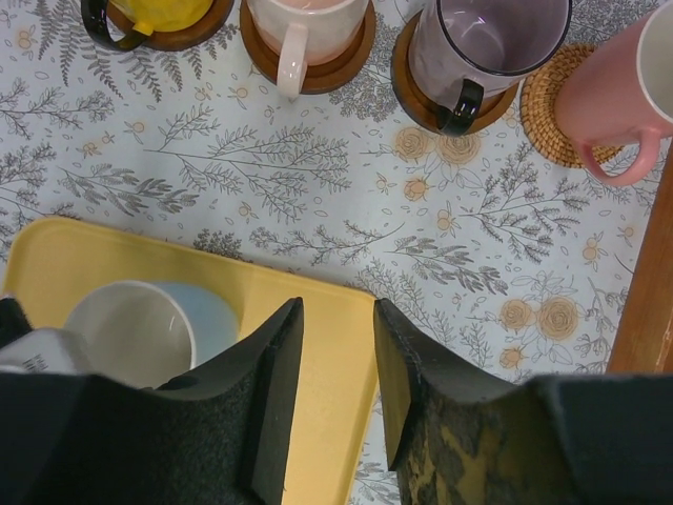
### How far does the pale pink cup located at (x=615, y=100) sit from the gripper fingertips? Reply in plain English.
The distance from the fingertips to the pale pink cup located at (x=615, y=100) is 254 mm.

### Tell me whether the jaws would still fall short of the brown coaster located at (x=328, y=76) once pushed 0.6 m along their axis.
No

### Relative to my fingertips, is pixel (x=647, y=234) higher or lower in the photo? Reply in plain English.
Pixel (x=647, y=234) is higher in the photo.

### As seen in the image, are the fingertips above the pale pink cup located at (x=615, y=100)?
No.

